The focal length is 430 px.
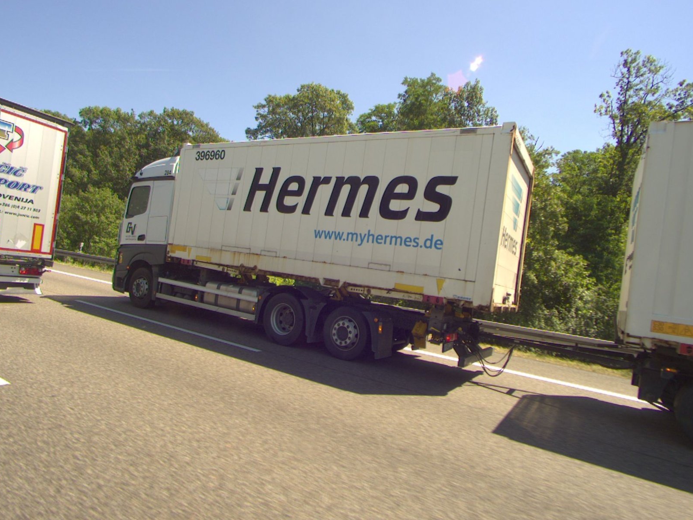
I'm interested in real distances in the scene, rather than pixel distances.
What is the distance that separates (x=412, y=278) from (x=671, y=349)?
3708mm

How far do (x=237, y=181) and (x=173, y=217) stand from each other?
2.11 metres

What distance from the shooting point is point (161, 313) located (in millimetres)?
10003

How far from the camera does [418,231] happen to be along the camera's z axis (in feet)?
22.8

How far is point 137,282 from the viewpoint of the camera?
10542 mm

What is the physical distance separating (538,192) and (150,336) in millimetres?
6616

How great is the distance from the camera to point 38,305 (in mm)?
8506

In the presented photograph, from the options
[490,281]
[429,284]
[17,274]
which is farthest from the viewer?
[17,274]

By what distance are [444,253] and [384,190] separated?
1.47 m

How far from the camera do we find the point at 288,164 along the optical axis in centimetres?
840

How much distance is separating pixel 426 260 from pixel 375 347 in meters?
1.65

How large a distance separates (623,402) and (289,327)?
594 centimetres

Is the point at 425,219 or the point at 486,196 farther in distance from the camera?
the point at 425,219

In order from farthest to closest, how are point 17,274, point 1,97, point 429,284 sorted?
point 17,274 → point 1,97 → point 429,284

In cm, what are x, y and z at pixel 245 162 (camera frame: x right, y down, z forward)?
(-211, -197, 899)

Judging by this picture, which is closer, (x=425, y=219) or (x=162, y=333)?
(x=425, y=219)

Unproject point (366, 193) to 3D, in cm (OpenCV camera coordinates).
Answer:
(35, -113, 750)

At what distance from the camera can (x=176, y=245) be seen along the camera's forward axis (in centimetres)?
987

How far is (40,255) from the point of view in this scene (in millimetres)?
8042

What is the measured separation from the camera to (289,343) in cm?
837

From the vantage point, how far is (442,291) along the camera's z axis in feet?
21.8

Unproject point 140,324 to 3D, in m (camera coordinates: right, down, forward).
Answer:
(-4.06, 1.23, 8.31)

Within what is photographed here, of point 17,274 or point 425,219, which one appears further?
point 17,274
